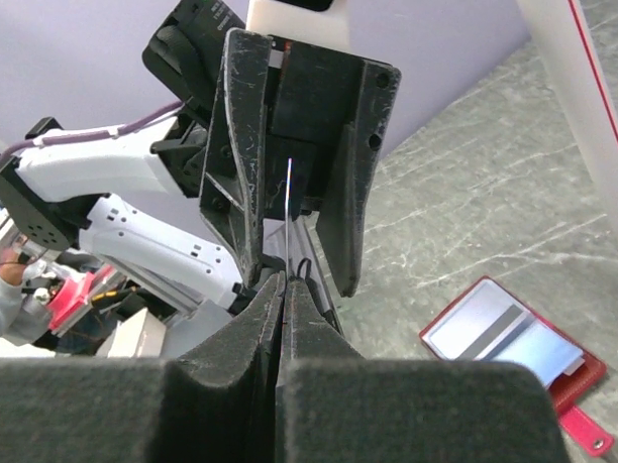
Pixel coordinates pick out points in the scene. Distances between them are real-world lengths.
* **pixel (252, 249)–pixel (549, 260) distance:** 0.393 metres.
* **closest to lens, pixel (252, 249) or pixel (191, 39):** Pixel (252, 249).
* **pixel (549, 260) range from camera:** 0.465 metres.
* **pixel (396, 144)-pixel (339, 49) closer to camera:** Pixel (339, 49).
